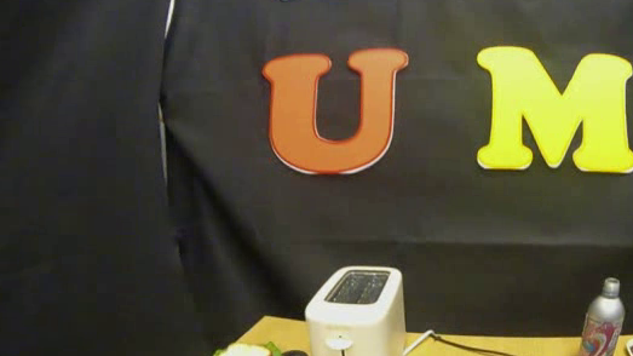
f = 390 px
Would the spot at (x=395, y=275) be farther from the viewpoint than the spot at (x=386, y=168)? True or false?
Answer:
False.
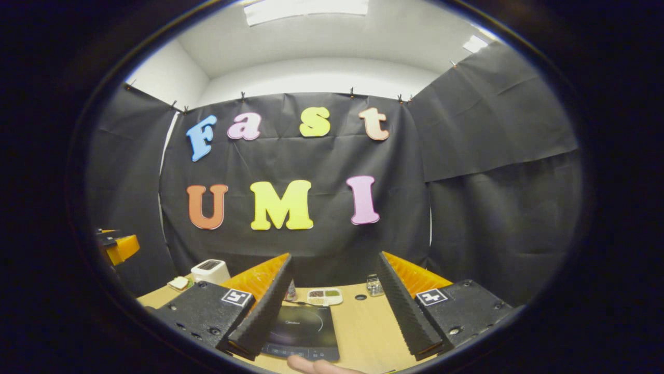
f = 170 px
Would the spot at (x=372, y=70) be farther from the viewpoint than the spot at (x=230, y=242)? True or false?
Answer:
True.
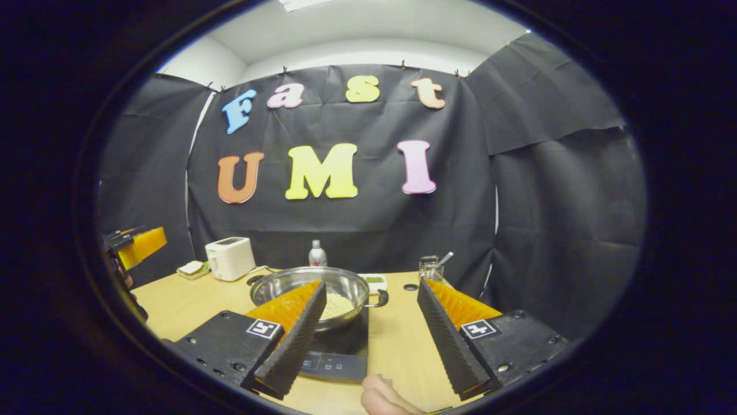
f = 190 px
Would the spot at (x=236, y=161) be farther from the viewpoint than the spot at (x=413, y=301)? True or false?
Answer:
True.
